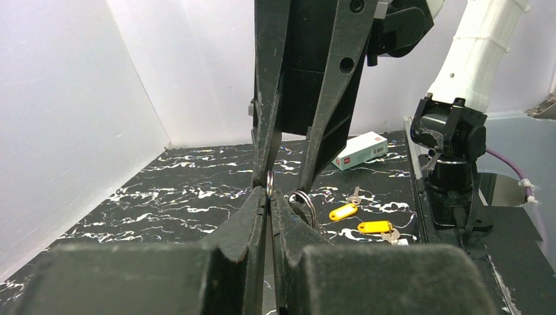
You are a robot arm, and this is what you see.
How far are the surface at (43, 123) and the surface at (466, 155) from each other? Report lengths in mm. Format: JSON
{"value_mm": 796}

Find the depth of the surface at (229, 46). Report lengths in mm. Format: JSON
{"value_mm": 728}

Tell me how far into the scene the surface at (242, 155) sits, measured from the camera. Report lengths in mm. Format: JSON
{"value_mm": 752}

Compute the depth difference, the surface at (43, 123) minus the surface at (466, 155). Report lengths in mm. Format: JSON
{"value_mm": 213}

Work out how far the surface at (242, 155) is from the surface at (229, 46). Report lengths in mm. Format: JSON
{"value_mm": 283}

